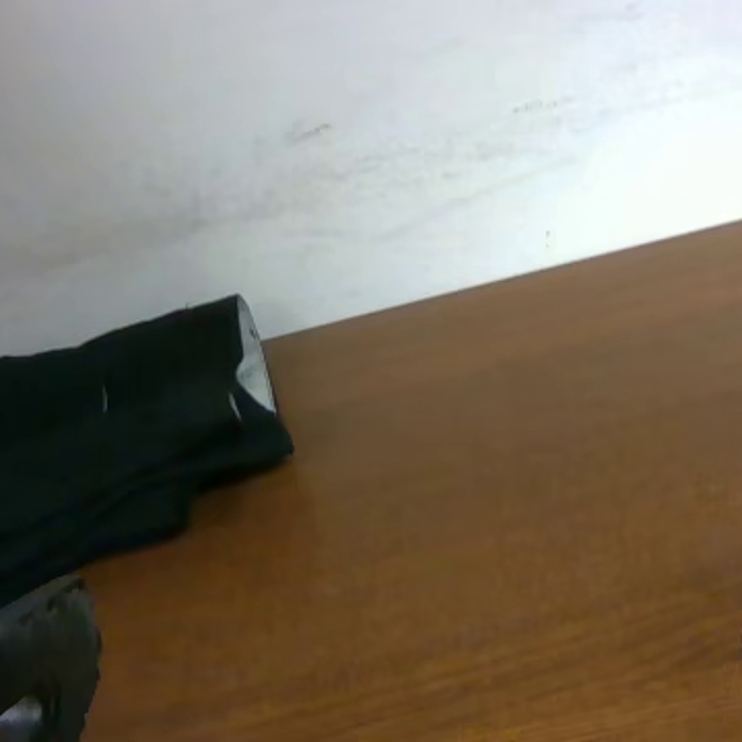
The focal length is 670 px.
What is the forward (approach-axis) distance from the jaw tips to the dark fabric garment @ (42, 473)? Approx. 0.301m.
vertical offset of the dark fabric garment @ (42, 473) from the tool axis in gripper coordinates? Down 0.186m.
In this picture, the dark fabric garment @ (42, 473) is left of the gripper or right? Left.
